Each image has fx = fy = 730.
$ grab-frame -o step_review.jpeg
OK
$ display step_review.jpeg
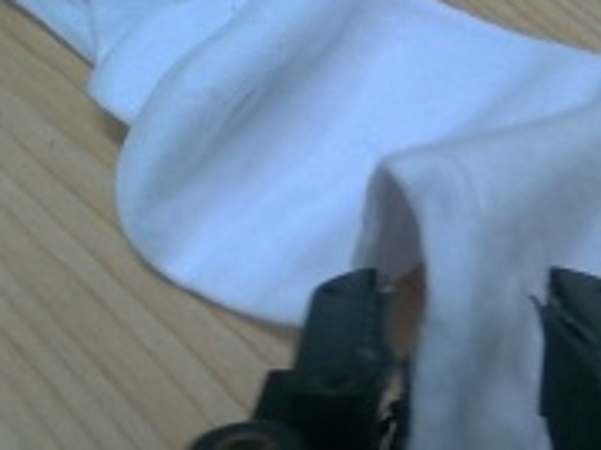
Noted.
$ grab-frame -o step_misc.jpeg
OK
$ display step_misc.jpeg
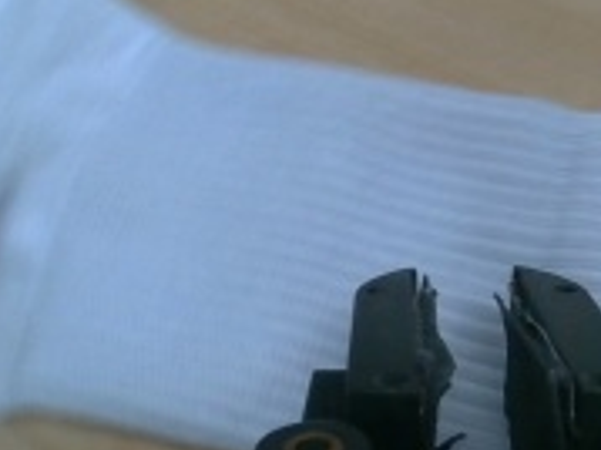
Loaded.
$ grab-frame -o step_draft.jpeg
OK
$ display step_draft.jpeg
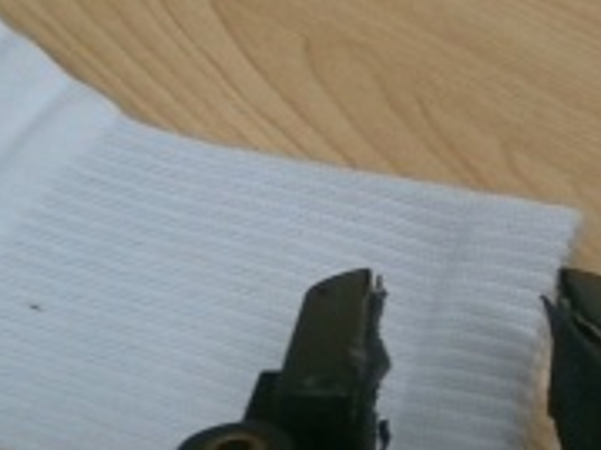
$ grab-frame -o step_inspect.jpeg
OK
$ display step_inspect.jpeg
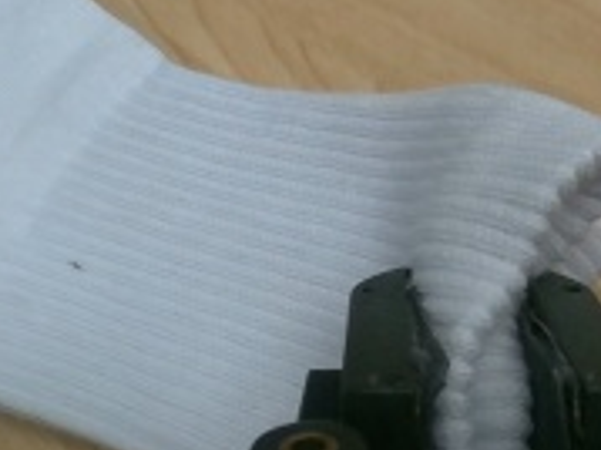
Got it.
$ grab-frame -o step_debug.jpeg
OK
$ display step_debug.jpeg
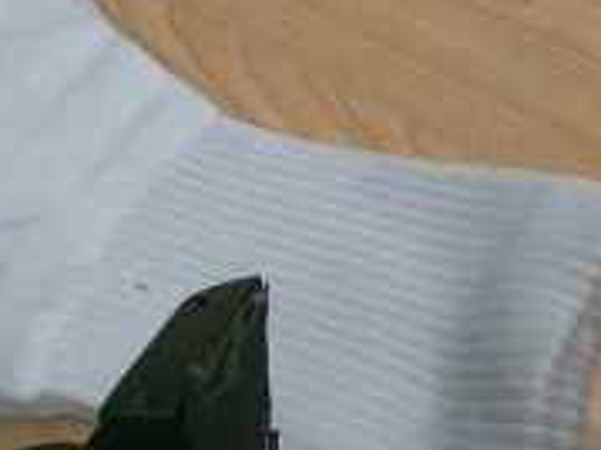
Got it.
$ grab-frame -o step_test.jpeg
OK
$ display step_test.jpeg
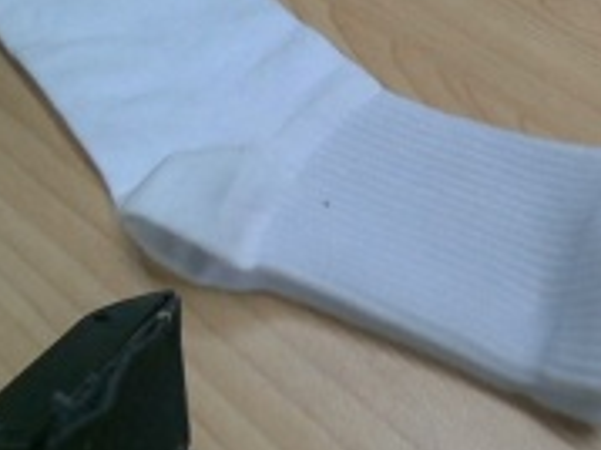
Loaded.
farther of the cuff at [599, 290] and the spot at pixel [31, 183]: spot at pixel [31, 183]
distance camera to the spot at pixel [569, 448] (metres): 0.166
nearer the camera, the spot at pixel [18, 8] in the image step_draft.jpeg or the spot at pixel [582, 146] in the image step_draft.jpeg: spot at pixel [582, 146] in the image step_draft.jpeg
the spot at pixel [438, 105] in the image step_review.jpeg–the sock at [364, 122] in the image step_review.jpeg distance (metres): 0.017
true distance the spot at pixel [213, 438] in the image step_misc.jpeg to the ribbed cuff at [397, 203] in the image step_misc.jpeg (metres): 0.052
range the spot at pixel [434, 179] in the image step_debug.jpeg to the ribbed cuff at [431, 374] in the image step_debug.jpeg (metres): 0.042
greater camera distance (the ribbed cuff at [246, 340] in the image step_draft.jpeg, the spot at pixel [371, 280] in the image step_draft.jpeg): ribbed cuff at [246, 340] in the image step_draft.jpeg
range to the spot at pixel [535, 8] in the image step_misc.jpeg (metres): 0.142
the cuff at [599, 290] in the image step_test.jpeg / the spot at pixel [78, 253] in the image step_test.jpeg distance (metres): 0.147
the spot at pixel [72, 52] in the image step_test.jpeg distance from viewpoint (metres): 0.259
